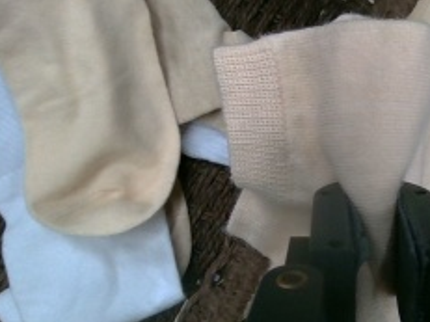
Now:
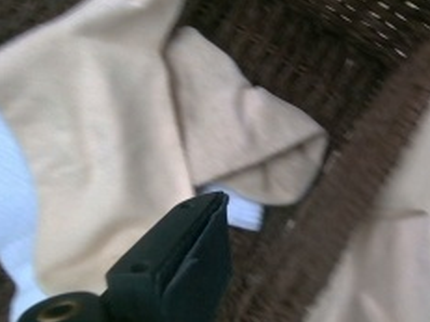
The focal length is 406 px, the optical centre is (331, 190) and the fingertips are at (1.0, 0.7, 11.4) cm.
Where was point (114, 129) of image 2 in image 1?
[100, 63]
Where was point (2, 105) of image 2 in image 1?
out of view
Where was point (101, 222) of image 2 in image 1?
[90, 155]
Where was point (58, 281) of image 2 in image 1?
[49, 213]
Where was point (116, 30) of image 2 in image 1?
out of view
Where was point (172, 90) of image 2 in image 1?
[154, 31]
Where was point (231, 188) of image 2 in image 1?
[214, 127]
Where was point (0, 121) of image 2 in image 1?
out of view
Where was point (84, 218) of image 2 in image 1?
[73, 151]
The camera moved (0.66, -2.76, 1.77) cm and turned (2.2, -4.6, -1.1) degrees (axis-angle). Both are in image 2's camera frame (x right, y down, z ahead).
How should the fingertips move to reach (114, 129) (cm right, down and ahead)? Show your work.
Match in image 1: (100, 63)
Lens distortion: small
Corrected for the turn = (100, 63) rotated by (-2.2, 4.6, 1.1) degrees = (146, 81)
Parallax in y = 81 - 129 = -48 px
Pixels from centre = 81 - 190 = -109 px
Depth = (focal length * move down - pixels from centre * move ahead) / parallax = (406 * (-2.76) - (-109) * 1.77) / (-48) = (-1120.56 - (-192.93)) / (-48) = -927.63 / (-48) = 19.3 cm
Right of the camera = (x - centre x) * depth / focal length = (114 - 331) * 19.3 / 406 = -10.3 cm
Down from the camera = (y - centre y) * depth / focal length = (129 - 190) * 19.3 / 406 = -2.9 cm
Offset = (right, down, depth) - fingertips = (-10.3, -2.9, 19.3) - (1.0, 0.7, 11.4) = (-11.3, -3.6, 7.9) cm
Would the fingertips close on that exact spot? no
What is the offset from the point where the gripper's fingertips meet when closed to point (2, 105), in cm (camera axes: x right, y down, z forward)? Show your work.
Match in image 1: out of view, so can't triangulate
Estimated depth ≈ 17.4 cm
Right of the camera ≈ -14.3 cm
Down from the camera ≈ -3.7 cm
Offset = (right, down, depth) - fingertips = (-14.3, -3.7, 17.4) - (1.0, 0.7, 11.4) = (-15.3, -4.4, 6.0) cm
Would the fingertips close on that exact spot? no
